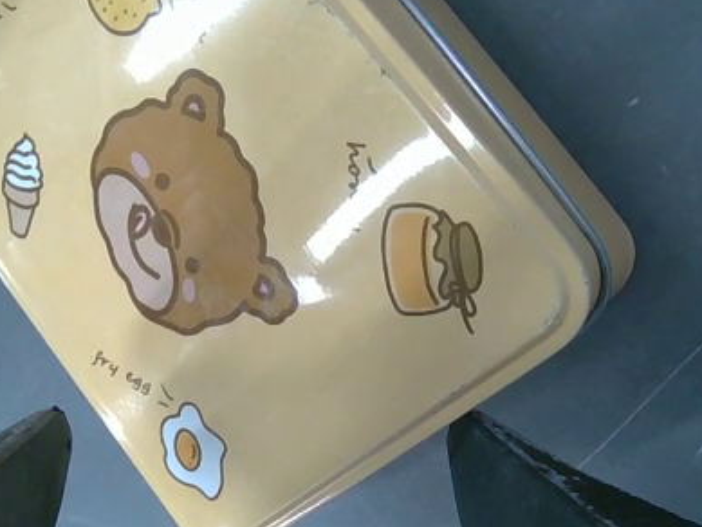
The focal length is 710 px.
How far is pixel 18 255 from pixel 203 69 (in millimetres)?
73

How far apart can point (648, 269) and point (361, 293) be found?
69mm

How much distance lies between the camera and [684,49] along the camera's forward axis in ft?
0.517

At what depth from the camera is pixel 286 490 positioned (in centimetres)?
15.1

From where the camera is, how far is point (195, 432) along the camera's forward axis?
0.160 m

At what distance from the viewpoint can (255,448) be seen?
0.153m

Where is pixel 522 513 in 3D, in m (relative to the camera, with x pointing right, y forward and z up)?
(0.026, 0.109, -0.039)

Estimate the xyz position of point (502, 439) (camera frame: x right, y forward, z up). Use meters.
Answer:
(0.026, 0.125, -0.031)

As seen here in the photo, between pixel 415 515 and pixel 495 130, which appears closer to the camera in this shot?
pixel 495 130

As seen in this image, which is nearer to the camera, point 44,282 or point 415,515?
point 44,282

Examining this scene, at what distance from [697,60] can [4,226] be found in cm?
16.4

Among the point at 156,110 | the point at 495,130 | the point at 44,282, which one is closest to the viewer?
the point at 495,130

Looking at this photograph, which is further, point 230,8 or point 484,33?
point 484,33

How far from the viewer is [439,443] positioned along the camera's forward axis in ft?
0.623

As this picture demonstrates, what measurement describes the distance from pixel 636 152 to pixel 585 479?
0.083 metres

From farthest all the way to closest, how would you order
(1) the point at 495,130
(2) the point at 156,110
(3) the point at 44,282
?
1. (3) the point at 44,282
2. (2) the point at 156,110
3. (1) the point at 495,130

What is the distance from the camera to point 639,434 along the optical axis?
0.543 ft

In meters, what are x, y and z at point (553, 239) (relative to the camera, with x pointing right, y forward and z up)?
(0.032, 0.119, 0.004)

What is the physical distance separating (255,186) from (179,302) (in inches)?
1.32

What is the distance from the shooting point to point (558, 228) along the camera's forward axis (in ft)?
0.392

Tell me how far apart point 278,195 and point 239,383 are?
0.042m

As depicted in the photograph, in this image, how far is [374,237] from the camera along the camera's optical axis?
5.22 inches

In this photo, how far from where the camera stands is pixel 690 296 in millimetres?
159
